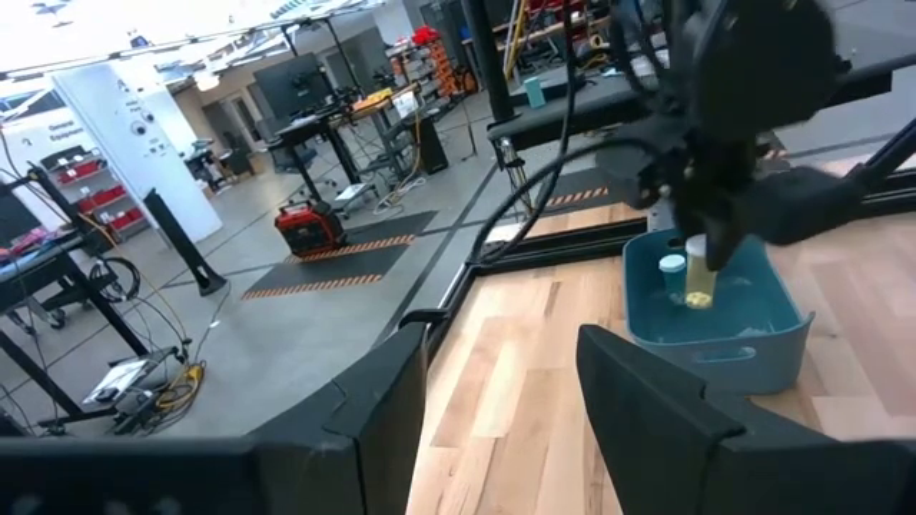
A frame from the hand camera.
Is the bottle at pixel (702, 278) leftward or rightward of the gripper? right
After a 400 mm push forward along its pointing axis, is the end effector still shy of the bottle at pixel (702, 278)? no
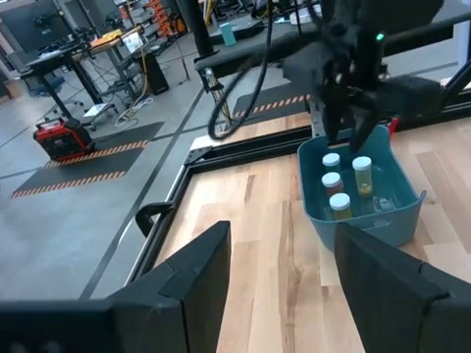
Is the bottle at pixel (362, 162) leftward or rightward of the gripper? right
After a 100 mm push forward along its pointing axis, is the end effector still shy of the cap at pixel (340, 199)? yes
